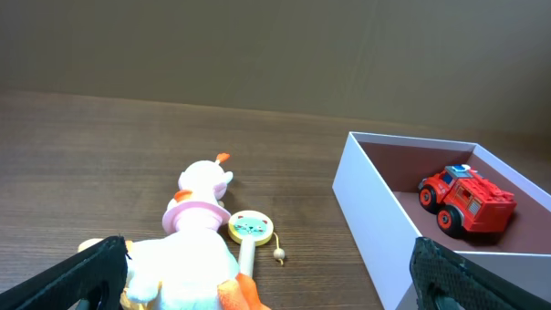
Query: Robot self-check: advance 40 centimetres in gripper direction; still short of the red toy truck? True or false?
Result: false
Query: If I wanted my jaws lined up with the red toy truck, how far would I slide sideways? (Unit: centimetres) Round it. Leave out the unit. Positive means right.
Result: 23
